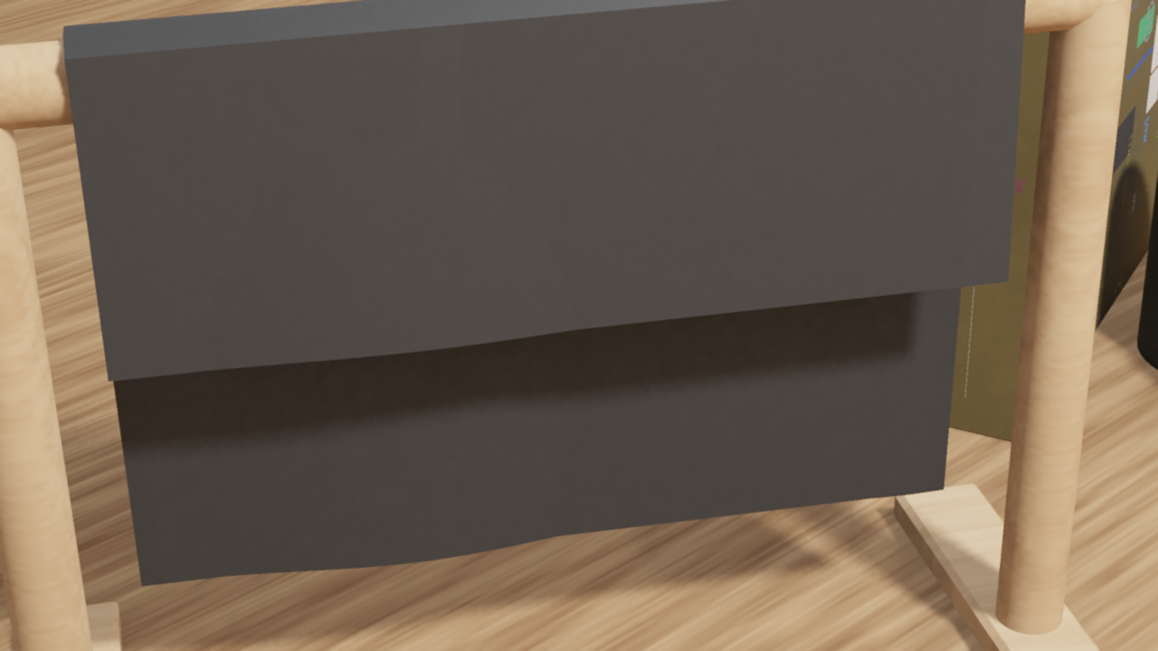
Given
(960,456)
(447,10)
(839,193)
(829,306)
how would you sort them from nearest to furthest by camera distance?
(447,10) < (839,193) < (829,306) < (960,456)

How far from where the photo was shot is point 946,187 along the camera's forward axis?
1.846 feet

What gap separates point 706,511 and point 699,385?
0.045m

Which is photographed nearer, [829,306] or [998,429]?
[829,306]

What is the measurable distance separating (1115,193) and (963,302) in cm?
11.3

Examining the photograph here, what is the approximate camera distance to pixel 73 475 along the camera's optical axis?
0.766 m

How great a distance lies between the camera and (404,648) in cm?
66.8

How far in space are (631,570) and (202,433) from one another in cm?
18.0

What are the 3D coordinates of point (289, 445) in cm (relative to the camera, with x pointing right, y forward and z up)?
(-8.3, 59.1, -3.4)

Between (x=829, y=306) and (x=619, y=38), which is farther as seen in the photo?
(x=829, y=306)

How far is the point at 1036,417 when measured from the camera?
61.5 centimetres

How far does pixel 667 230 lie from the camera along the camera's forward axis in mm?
550

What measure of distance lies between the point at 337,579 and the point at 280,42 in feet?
0.823

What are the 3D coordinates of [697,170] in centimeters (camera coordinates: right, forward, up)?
(3.1, 54.4, 4.1)

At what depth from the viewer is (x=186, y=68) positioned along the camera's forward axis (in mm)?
504

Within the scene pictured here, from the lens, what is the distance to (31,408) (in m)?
0.539

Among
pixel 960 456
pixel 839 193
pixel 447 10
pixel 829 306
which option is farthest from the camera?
pixel 960 456

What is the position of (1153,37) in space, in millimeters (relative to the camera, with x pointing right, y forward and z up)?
(231, 834, 116)

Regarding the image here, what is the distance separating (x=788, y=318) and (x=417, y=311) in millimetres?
122

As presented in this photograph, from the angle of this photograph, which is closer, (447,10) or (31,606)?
(447,10)

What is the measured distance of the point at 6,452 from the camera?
54.3cm

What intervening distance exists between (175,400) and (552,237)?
4.70 inches

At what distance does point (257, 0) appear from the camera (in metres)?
1.247
